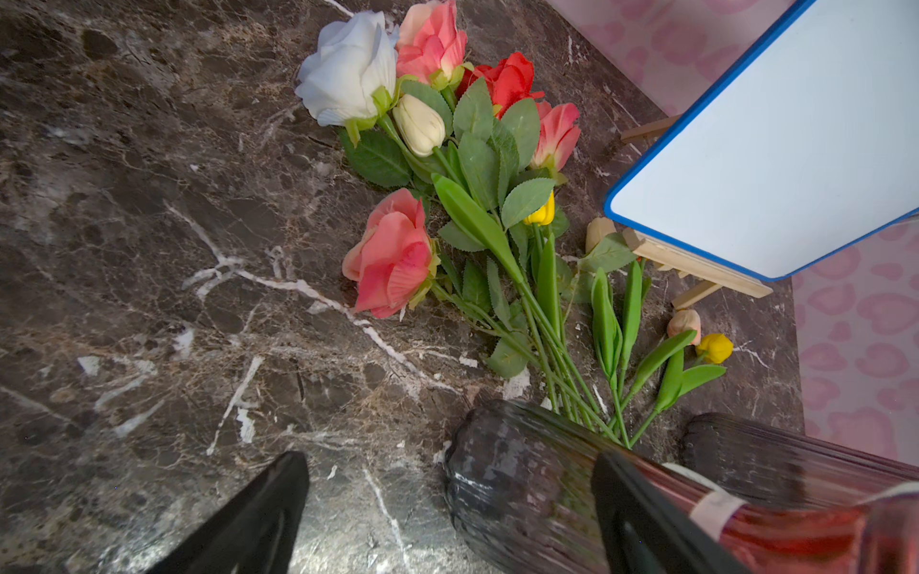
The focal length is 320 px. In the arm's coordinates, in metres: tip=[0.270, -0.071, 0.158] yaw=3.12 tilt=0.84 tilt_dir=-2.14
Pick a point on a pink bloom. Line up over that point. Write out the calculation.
Pink bloom: pixel (387, 261)
Going straight down, the gripper lands at: (340, 409)
Gap right in the image ≈ 0.013 m
Gap up in the image ≈ 0.087 m
Image right, in the arm's axes = (cos(yaw), sin(yaw)) = (cos(3.12), sin(3.12)) = (-1.000, 0.022)
Image up, in the arm's axes = (-sin(yaw), cos(yaw)) = (-0.022, -1.000)
Move = gap right · image right + gap up · image up = 0.013 · (-1.000, 0.022) + 0.087 · (-0.022, -1.000) = (-0.015, -0.087) m
Goal = tip + move = (0.270, -0.071) + (-0.015, -0.087) = (0.255, -0.158) m
Length of the move = √((-0.015)² + (-0.087)²) = 0.088 m
Lined up to begin with (within 0.02 m)? 0.088 ≥ 0.02, so no
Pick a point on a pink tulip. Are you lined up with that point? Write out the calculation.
Pink tulip: pixel (560, 134)
Going straight down, the gripper lands at: (340, 409)
Gap right in the image ≈ 0.167 m
Gap up in the image ≈ 0.222 m
Image right, in the arm's axes = (cos(yaw), sin(yaw)) = (cos(3.12), sin(3.12)) = (-1.000, 0.022)
Image up, in the arm's axes = (-sin(yaw), cos(yaw)) = (-0.022, -1.000)
Move = gap right · image right + gap up · image up = 0.167 · (-1.000, 0.022) + 0.222 · (-0.022, -1.000) = (-0.172, -0.218) m
Goal = tip + move = (0.270, -0.071) + (-0.172, -0.218) = (0.098, -0.289) m
Length of the move = √((-0.172)² + (-0.218)²) = 0.278 m
Lined up (within 0.02 m)? 0.278 ≥ 0.02, so no
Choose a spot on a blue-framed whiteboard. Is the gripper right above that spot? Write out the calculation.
Blue-framed whiteboard: pixel (780, 172)
Going straight down, the gripper lands at: (340, 409)
Gap right in the image ≈ 0.274 m
Gap up in the image ≈ 0.160 m
Image right, in the arm's axes = (cos(yaw), sin(yaw)) = (cos(3.12), sin(3.12)) = (-1.000, 0.022)
Image up, in the arm's axes = (-sin(yaw), cos(yaw)) = (-0.022, -1.000)
Move = gap right · image right + gap up · image up = 0.274 · (-1.000, 0.022) + 0.160 · (-0.022, -1.000) = (-0.278, -0.154) m
Goal = tip + move = (0.270, -0.071) + (-0.278, -0.154) = (-0.008, -0.225) m
Length of the move = √((-0.278)² + (-0.154)²) = 0.318 m
Lined up (within 0.02 m)? 0.318 ≥ 0.02, so no
